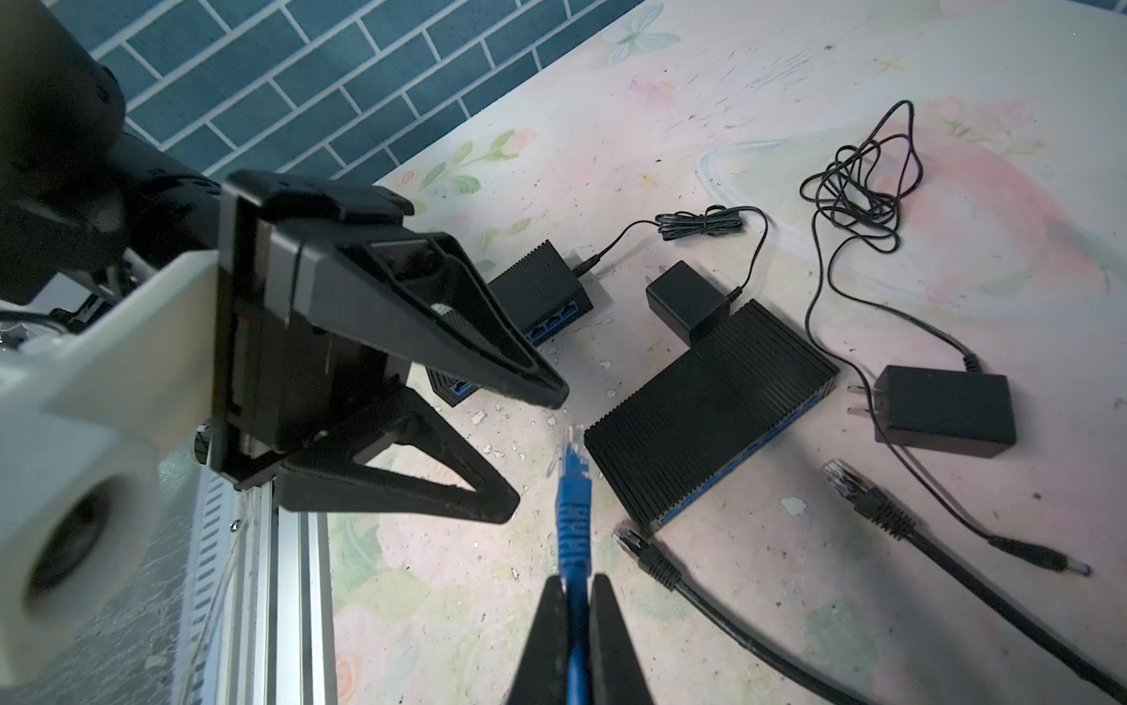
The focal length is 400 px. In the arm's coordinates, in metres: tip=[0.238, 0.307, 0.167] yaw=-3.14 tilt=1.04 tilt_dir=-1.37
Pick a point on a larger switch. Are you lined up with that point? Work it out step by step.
Larger switch: at (714, 415)
Spot straight below the gripper: (658, 612)
Error right in the image ≈ 0.048 m
Error up in the image ≈ 0.092 m
Image right, in the arm's axes = (cos(yaw), sin(yaw)) = (cos(-3.14), sin(-3.14)) = (-1.000, -0.002)
Image up, in the arm's axes = (-sin(yaw), cos(yaw)) = (0.002, -1.000)
Move = error right * image right + error up * image up = 0.048 * (-1.000, -0.002) + 0.092 * (0.002, -1.000) = (-0.048, -0.092) m
Target = tip + move = (0.238, 0.307) + (-0.048, -0.092) = (0.190, 0.215) m
Length of the move = sqrt((-0.048)^2 + (-0.092)^2) = 0.104 m
Lined up (within 0.02 m)? 0.104 >= 0.02, so no
